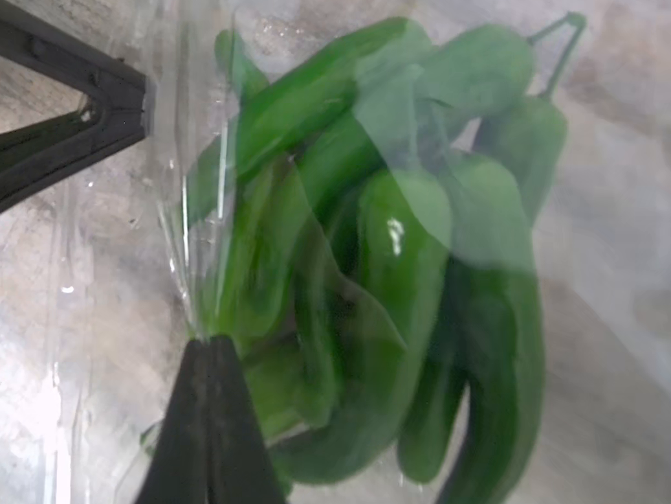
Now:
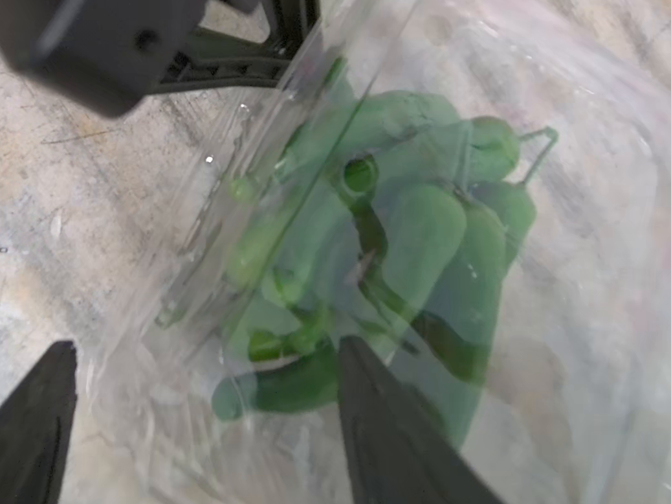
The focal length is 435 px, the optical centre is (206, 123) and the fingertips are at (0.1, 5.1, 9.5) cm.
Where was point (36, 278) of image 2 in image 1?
out of view
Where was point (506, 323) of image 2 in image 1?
[559, 296]
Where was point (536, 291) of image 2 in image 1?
[591, 236]
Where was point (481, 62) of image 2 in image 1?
out of view
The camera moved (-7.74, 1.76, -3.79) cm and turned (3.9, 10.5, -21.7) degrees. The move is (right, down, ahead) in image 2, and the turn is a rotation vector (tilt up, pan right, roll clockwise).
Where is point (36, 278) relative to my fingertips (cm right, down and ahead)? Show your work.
Match in image 1: out of view, so can't triangulate
Estimated depth ≈ 15.5 cm
Right of the camera ≈ -6.1 cm
Down from the camera ≈ 5.1 cm
Offset = (right, down, depth) - fingertips = (-6.1, 5.1, 15.5) - (0.1, 5.1, 9.5) = (-6.2, 0.0, 6.0) cm
Between the fingers? no
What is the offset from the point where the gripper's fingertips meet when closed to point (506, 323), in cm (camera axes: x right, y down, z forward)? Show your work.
Match in image 1: (559, 296)
Lens distortion: small
Without the rotation = (559, 296) rotated by (-3.9, -10.5, 21.7) degrees = (371, 408)
Shift in x = 371 - 506 = -135 px
Pixels from centre = 371 - 206 = 165 px
Depth = (focal length · move right - pixels from centre · move ahead) / shift = (435 · (-7.74) - 165 · (-3.79)) / (-135) = (-3366.9 - (-625.35)) / (-135) = -2741.55 / (-135) = 20.3 cm
Right of the camera ≈ 14.1 cm
Down from the camera ≈ 8.7 cm
Offset = (right, down, depth) - fingertips = (14.1, 8.7, 20.3) - (0.1, 5.1, 9.5) = (14.0, 3.6, 10.8) cm
Between the fingers? no
